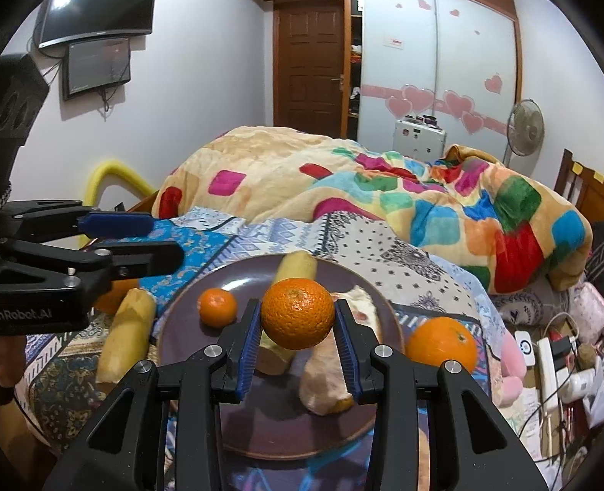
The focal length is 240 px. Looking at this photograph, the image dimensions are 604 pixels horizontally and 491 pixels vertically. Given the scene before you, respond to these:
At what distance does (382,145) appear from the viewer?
70.25 inches

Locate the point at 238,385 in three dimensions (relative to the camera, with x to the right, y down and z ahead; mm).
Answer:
(-20, 45, 65)

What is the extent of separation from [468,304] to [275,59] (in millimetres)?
2876

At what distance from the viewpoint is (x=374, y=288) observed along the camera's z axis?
0.212 metres

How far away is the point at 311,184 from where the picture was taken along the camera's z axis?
1.804 feet

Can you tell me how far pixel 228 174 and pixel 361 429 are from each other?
60.1 centimetres

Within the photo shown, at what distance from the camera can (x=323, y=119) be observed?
233.4 cm

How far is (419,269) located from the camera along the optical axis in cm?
26.9

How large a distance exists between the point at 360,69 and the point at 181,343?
2132 mm

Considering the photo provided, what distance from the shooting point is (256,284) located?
0.229 metres

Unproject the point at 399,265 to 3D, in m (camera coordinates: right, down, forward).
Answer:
(0.114, 0.023, 0.259)

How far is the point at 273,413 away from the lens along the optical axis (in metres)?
0.128

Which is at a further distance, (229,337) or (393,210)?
(393,210)

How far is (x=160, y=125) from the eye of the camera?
1.175 m

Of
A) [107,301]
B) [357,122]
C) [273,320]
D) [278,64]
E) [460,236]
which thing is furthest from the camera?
[278,64]

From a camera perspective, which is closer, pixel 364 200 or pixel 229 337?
pixel 229 337

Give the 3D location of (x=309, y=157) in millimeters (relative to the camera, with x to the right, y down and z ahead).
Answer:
(24, -262, 674)

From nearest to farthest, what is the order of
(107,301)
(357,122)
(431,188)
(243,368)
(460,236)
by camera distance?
(243,368)
(107,301)
(460,236)
(431,188)
(357,122)

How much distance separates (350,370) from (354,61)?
2.144 metres

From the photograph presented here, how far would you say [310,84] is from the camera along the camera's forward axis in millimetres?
2149

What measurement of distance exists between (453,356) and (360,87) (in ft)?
6.676

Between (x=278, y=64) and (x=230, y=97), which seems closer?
(x=230, y=97)

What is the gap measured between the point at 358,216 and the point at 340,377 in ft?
1.007
